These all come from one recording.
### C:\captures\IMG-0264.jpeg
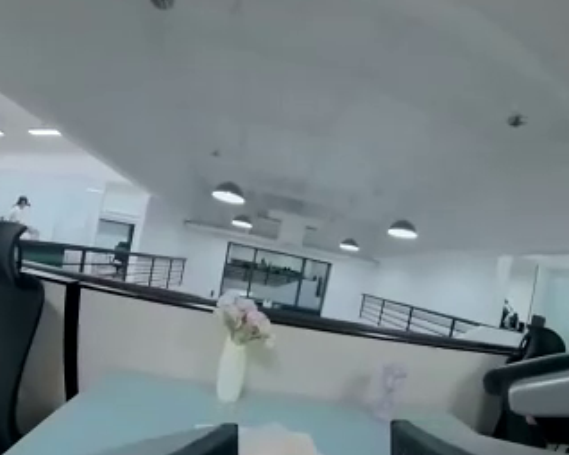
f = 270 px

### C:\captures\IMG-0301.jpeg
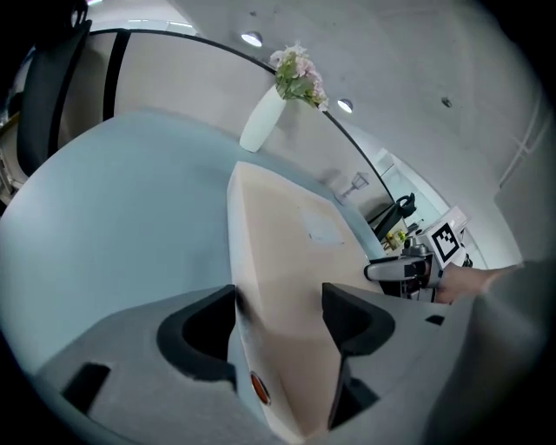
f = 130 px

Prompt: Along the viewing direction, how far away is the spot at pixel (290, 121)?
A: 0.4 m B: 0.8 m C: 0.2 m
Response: A

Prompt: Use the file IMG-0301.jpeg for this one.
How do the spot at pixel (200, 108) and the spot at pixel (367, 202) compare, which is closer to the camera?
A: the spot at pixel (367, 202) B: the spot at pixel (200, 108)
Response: B

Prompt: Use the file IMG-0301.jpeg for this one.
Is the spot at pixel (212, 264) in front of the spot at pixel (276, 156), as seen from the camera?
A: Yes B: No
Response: A

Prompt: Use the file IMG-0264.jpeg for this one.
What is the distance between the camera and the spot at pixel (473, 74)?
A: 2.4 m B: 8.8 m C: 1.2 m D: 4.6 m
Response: A

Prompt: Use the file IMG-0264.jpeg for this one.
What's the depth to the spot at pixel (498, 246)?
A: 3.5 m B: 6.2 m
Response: A

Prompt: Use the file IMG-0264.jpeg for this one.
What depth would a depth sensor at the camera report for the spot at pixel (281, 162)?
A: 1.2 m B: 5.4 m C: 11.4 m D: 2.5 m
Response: B

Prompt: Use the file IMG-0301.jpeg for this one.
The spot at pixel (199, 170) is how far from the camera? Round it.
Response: 0.2 m

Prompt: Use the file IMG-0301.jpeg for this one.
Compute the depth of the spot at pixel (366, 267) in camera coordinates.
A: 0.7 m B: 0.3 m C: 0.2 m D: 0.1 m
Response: C

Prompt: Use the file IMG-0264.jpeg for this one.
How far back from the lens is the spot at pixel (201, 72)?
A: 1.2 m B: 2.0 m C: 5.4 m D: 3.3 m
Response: D

